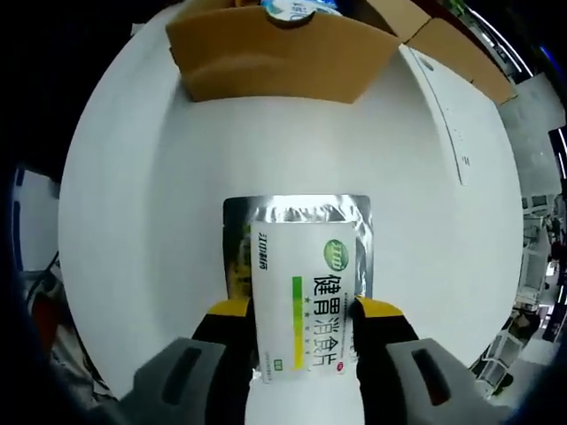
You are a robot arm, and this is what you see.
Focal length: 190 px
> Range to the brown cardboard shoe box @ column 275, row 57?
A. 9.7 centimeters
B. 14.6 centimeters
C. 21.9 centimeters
A. 9.7 centimeters
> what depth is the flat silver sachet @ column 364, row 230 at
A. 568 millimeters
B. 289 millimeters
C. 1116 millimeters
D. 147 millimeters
D. 147 millimeters
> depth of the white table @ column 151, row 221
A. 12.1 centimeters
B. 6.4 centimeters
A. 12.1 centimeters
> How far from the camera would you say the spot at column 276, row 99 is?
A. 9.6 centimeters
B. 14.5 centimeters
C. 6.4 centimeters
B. 14.5 centimeters
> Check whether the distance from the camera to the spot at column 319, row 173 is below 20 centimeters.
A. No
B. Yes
B. Yes
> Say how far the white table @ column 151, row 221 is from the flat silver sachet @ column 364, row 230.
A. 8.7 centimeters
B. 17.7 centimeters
B. 17.7 centimeters
